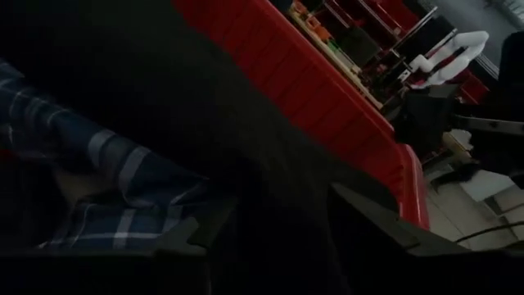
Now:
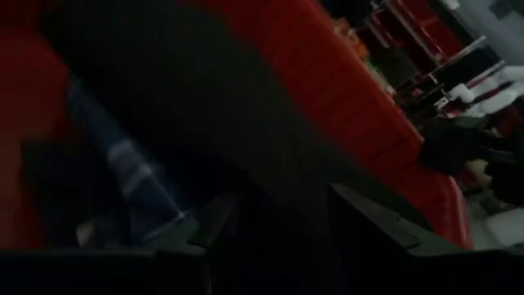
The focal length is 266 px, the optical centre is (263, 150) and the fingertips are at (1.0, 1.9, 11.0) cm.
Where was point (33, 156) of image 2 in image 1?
out of view
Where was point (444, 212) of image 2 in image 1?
[400, 180]
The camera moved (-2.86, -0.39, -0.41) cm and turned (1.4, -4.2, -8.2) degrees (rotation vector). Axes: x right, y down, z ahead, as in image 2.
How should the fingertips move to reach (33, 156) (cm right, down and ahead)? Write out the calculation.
Match in image 1: out of view, so can't triangulate
Depth by eye: about 21.3 cm
Right of the camera: about -18.7 cm
Down from the camera: about 0.6 cm
From the fingertips = (right, down, depth) - fingertips = (-18.7, 0.6, 21.3) - (1.0, 1.9, 11.0) = (-19.7, -1.3, 10.3) cm
Would closing now pinch that exact spot? no
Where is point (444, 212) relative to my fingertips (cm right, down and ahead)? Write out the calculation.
Match in image 1: (400, 180)
Lens distortion: small
With the camera's turn undone = (400, 180) rotated by (-1.4, 4.2, 8.2) degrees = (420, 210)
Disparity in x = 420 - 444 = -24 px
Pixels from centre = 420 - 263 = 157 px
Depth = (focal length * move right - pixels from centre * move ahead) / disparity = (266 * (-2.86) - 157 * (-0.41)) / (-24) = (-760.76 - (-64.37)) / (-24) = -696.39 / (-24) = 29.0 cm
Right of the camera: about 19.9 cm
Down from the camera: about 6.9 cm
From the fingertips = (right, down, depth) - fingertips = (19.9, 6.9, 29.0) - (1.0, 1.9, 11.0) = (18.9, 5.0, 18.0) cm
Would closing now pinch that exact spot? no
